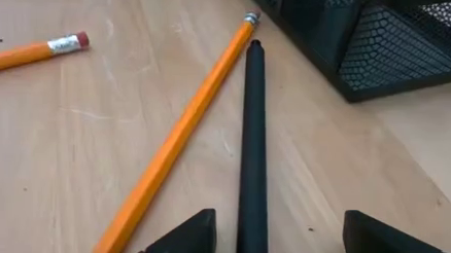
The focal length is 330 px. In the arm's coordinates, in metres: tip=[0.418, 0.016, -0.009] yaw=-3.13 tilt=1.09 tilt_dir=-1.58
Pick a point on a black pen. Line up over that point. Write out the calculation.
Black pen: at (250, 165)
Where the gripper would land: (276, 233)
Error right in the image ~ -0.010 m
Error up in the image ~ 0.025 m
Image right, in the arm's axes = (cos(yaw), sin(yaw)) = (cos(-3.13), sin(-3.13)) = (-1.000, -0.012)
Image up, in the arm's axes = (-sin(yaw), cos(yaw)) = (0.012, -1.000)
Move = error right * image right + error up * image up = -0.010 * (-1.000, -0.012) + 0.025 * (0.012, -1.000) = (0.010, -0.025) m
Target = tip + move = (0.418, 0.016) + (0.010, -0.025) = (0.428, -0.009) m
Length of the move = sqrt(0.010**2 + (-0.025)**2) = 0.027 m
Lined up before the move (within 0.02 m)? 0.027 >= 0.02, so no
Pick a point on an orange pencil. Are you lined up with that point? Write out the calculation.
Orange pencil: at (173, 143)
Where the gripper would land: (276, 233)
Error right in the image ~ -0.040 m
Error up in the image ~ 0.034 m
Image right, in the arm's axes = (cos(yaw), sin(yaw)) = (cos(-3.13), sin(-3.13)) = (-1.000, -0.012)
Image up, in the arm's axes = (-sin(yaw), cos(yaw)) = (0.012, -1.000)
Move = error right * image right + error up * image up = -0.040 * (-1.000, -0.012) + 0.034 * (0.012, -1.000) = (0.040, -0.034) m
Target = tip + move = (0.418, 0.016) + (0.040, -0.034) = (0.458, -0.018) m
Length of the move = sqrt(0.040**2 + (-0.034)**2) = 0.052 m
Lined up (within 0.02 m)? 0.052 >= 0.02, so no
